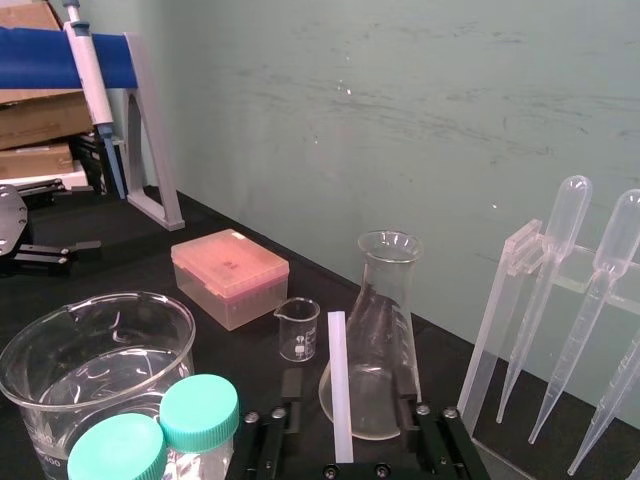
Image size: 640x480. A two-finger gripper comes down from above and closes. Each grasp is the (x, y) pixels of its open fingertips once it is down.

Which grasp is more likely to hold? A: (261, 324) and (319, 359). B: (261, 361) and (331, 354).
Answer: A

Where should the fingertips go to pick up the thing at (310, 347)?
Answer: [[264, 334], [329, 333]]

